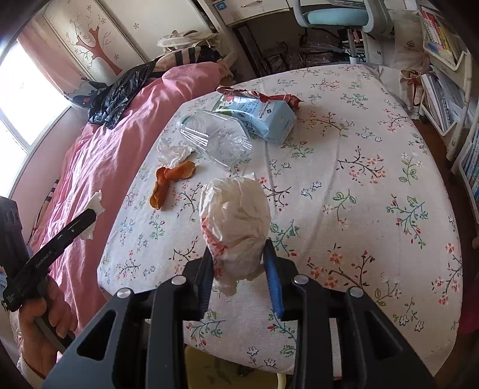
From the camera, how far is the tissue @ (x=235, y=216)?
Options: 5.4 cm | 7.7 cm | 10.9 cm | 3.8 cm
10.9 cm
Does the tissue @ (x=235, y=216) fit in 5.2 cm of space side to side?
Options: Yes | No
Yes
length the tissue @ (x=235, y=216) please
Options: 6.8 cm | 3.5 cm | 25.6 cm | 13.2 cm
6.8 cm
